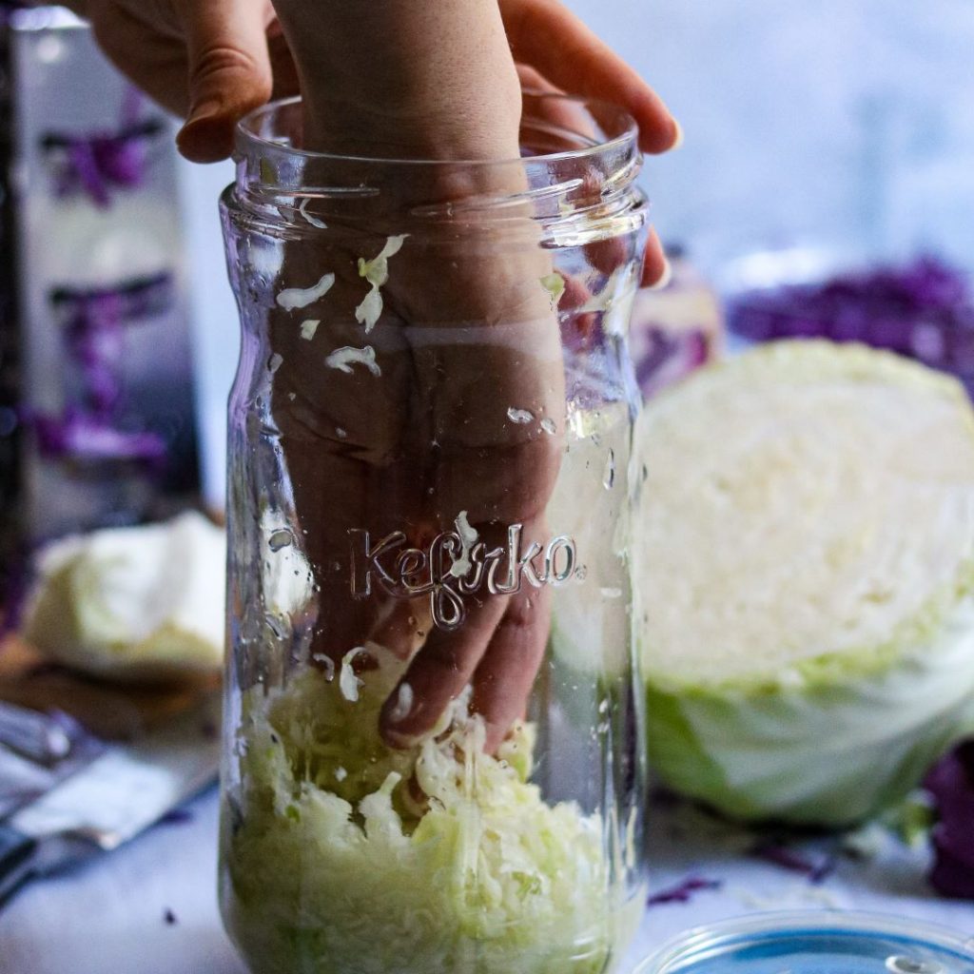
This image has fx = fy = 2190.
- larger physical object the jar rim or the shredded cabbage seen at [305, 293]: The jar rim
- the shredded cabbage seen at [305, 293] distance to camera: 53 centimeters
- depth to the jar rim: 52 centimeters
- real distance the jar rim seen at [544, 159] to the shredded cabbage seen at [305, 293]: 7 centimeters
